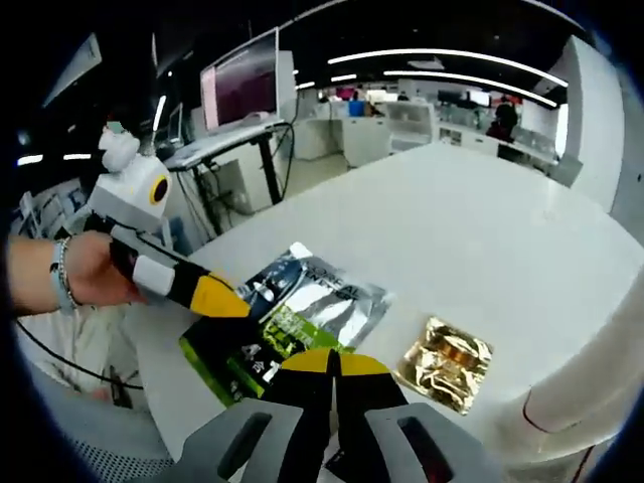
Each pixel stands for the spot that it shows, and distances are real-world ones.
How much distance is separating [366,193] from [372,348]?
0.275 metres

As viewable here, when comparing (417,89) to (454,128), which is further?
(417,89)

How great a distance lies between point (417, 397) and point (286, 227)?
25.2 centimetres

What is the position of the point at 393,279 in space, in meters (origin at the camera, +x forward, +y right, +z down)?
(0.197, 0.056, 0.026)

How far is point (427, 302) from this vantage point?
171mm

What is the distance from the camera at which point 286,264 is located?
20.9cm

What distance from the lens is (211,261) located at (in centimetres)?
24.5

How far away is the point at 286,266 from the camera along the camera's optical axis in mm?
206

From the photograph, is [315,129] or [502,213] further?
[315,129]

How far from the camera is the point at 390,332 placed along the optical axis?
15.3cm

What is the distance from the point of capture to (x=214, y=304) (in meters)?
0.138

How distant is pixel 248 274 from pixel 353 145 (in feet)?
9.231

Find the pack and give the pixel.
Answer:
(292, 312)

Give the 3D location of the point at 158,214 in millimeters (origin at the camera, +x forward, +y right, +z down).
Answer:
(147, -166, -35)

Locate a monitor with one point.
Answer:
[242, 86]

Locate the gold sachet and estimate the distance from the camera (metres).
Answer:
(444, 362), 0.124 metres

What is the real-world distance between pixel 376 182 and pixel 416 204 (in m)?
0.114

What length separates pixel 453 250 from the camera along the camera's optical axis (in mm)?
222

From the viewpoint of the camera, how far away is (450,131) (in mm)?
1784

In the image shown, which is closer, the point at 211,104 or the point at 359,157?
the point at 211,104
